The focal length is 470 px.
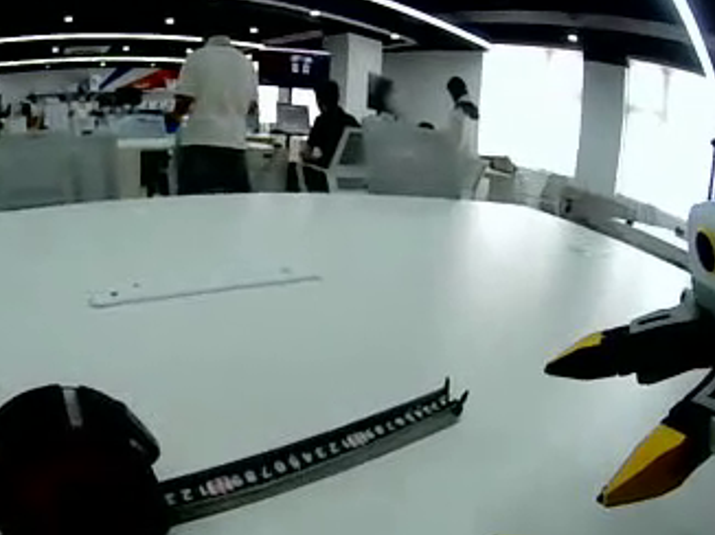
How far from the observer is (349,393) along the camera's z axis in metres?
0.362

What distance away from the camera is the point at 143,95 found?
16.960 feet

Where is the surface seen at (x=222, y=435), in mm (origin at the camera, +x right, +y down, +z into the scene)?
(-87, 112, 285)

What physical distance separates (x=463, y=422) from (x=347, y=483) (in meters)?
0.125

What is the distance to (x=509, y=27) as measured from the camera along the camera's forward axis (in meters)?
5.647

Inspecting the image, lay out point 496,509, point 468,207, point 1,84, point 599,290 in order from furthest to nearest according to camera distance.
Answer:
point 1,84, point 468,207, point 599,290, point 496,509

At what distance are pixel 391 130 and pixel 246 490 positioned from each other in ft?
5.639

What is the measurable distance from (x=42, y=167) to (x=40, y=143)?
0.240ft

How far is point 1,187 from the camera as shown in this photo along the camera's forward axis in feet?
3.174

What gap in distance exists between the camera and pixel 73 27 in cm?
489.0

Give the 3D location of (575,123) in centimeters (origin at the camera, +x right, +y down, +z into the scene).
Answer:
(281.2, -179.3, 516.4)

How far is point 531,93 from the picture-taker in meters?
5.631

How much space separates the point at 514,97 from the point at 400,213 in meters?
5.612

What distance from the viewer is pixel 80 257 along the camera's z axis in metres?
0.560

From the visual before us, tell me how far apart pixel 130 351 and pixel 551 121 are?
6092mm

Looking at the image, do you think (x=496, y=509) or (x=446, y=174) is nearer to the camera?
(x=496, y=509)

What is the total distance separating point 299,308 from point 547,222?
1.247m

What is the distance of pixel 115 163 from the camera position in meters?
1.146

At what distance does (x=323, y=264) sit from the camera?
0.667 m

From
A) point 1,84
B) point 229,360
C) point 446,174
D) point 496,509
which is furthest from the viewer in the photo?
point 1,84

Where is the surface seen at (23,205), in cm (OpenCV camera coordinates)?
(-87.8, -19.6, 100.4)

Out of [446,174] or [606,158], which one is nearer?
[446,174]
